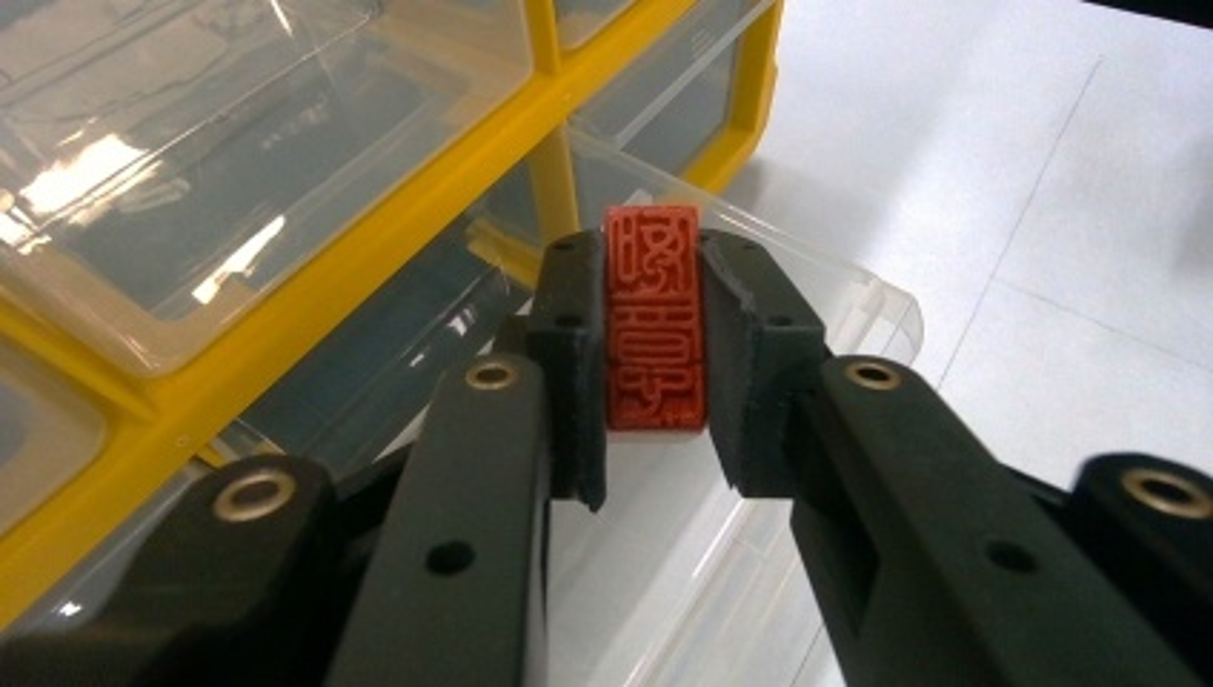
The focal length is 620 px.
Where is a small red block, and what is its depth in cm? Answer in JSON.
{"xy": [653, 310], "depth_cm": 10.7}
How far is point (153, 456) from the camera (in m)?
0.11
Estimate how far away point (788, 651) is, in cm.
19.2
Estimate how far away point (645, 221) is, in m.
0.11
